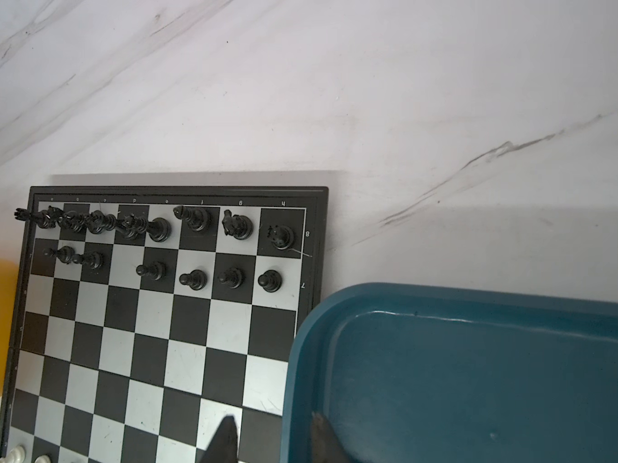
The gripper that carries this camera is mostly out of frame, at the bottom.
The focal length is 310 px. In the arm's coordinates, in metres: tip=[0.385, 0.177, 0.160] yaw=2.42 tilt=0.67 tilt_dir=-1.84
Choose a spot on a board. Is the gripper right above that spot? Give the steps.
Board: at (141, 357)
Spot straight below the gripper: (328, 355)
Offset right in the image ≈ -0.158 m
Offset up in the image ≈ -0.008 m
Image right, in the arm's axes = (cos(yaw), sin(yaw)) = (cos(2.42), sin(2.42)) = (-0.751, 0.661)
Image up, in the arm's axes = (-sin(yaw), cos(yaw)) = (-0.661, -0.751)
Move = offset right × image right + offset up × image up = -0.158 × (-0.751, 0.661) + (-0.008) × (-0.661, -0.751) = (0.124, -0.098) m
Target = tip + move = (0.385, 0.177) + (0.124, -0.098) = (0.509, 0.079) m
Length of the move = √(0.124² + (-0.098)²) = 0.158 m
Lined up (within 0.02 m)? 0.158 ≥ 0.02, so no
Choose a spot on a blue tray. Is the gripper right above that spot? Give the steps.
Blue tray: at (523, 417)
Spot straight below the gripper: (328, 355)
Offset right in the image ≈ 0.118 m
Offset up in the image ≈ -0.031 m
Image right, in the arm's axes = (cos(yaw), sin(yaw)) = (cos(2.42), sin(2.42)) = (-0.751, 0.661)
Image up, in the arm's axes = (-sin(yaw), cos(yaw)) = (-0.661, -0.751)
Move = offset right × image right + offset up × image up = 0.118 × (-0.751, 0.661) + (-0.031) × (-0.661, -0.751) = (-0.068, 0.101) m
Target = tip + move = (0.385, 0.177) + (-0.068, 0.101) = (0.317, 0.278) m
Length of the move = √((-0.068)² + 0.101²) = 0.122 m
Lined up (within 0.02 m)? 0.122 ≥ 0.02, so no
